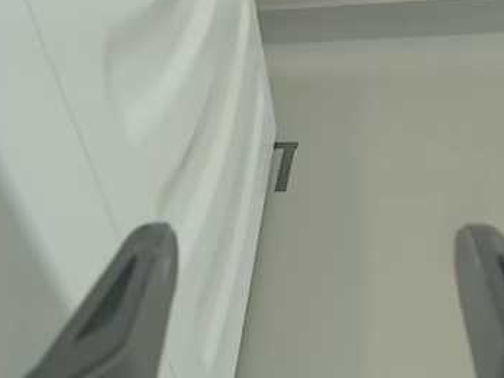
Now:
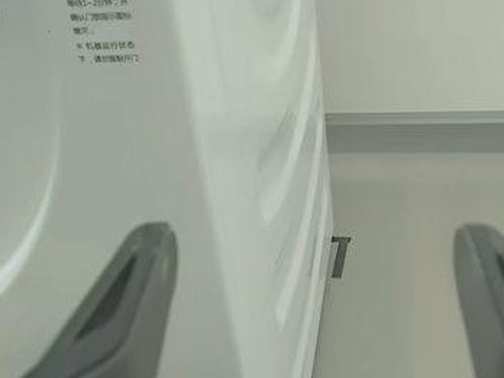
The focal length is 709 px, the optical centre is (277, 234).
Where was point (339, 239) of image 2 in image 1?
[283, 145]
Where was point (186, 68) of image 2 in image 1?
out of view
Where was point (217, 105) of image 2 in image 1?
out of view
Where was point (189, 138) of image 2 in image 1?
out of view
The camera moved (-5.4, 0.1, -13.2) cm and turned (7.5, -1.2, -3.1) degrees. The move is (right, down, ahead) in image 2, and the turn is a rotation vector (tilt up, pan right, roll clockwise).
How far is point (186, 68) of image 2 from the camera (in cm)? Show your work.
Same point in image 1: out of view, so can't triangulate
Depth by eye ≈ 32.0 cm
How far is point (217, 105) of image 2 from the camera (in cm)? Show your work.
Same point in image 1: out of view, so can't triangulate
Depth by eye ≈ 36.6 cm
